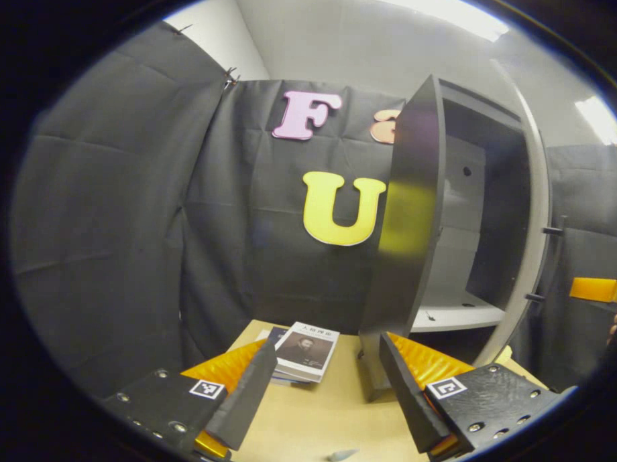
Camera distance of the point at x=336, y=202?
It's roughly 85.8 cm from the lens.
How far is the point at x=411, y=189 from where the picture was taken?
About 45.5 cm from the camera.
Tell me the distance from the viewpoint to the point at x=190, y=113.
Approximately 69.5 cm.
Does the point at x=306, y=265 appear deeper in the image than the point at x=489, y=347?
yes
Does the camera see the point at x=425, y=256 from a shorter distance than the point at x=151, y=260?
yes
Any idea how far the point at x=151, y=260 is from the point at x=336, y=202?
77.4 cm
